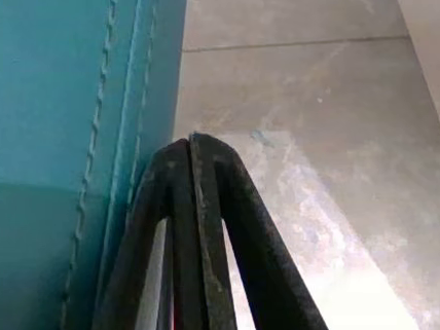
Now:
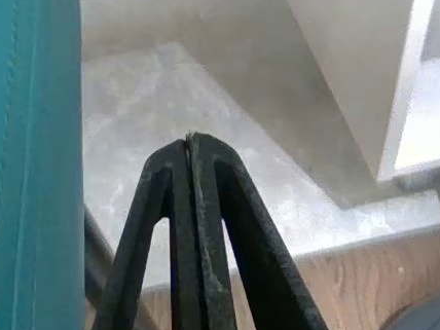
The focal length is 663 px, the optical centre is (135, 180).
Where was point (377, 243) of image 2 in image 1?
out of view
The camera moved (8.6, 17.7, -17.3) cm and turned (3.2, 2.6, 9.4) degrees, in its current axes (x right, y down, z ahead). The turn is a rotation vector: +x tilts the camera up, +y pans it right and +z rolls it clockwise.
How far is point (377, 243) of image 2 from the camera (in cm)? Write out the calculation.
Same point in image 1: out of view, so can't triangulate
Estimated depth ≈ 80.7 cm
